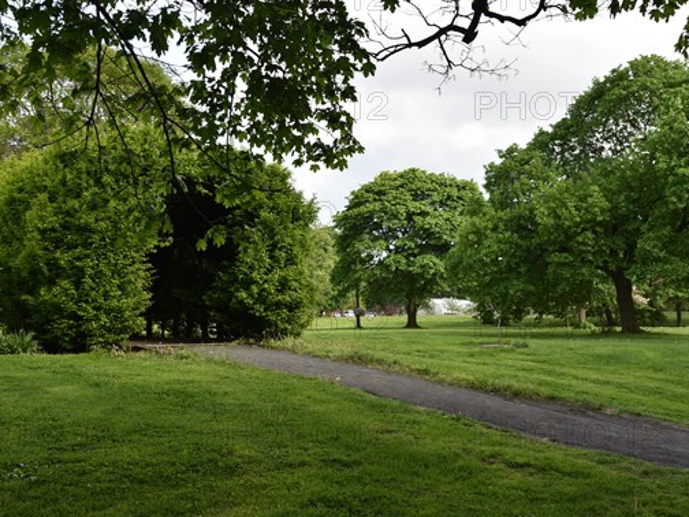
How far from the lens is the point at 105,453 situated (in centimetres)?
604

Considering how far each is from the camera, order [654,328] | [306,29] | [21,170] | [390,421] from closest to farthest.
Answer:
1. [306,29]
2. [390,421]
3. [21,170]
4. [654,328]

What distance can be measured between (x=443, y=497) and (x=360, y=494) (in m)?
0.73

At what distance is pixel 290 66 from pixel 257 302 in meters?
11.8

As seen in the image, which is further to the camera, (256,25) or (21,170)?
(21,170)

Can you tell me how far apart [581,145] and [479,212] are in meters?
6.02

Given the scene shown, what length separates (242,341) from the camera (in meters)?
16.2

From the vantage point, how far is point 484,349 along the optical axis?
59.7 feet

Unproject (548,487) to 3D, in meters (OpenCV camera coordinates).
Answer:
(1.91, 2.14, 5.61)

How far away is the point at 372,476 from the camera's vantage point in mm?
5622

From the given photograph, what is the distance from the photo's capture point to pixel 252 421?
293 inches

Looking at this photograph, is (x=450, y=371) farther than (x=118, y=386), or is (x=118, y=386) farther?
(x=450, y=371)

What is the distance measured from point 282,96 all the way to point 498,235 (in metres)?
23.0

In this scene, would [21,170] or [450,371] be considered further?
[21,170]

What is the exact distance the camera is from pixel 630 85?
2663 cm

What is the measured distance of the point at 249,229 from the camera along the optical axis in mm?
5671

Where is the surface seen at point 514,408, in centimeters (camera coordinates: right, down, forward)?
(275, 242, 965)

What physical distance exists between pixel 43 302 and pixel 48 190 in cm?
264

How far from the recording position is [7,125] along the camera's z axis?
31983mm

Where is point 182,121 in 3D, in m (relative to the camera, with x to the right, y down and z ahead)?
(-1.69, -1.43, 6.14)

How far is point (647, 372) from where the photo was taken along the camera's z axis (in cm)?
1410

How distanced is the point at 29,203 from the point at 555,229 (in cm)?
1971

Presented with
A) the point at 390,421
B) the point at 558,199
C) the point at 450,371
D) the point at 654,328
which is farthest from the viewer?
the point at 654,328
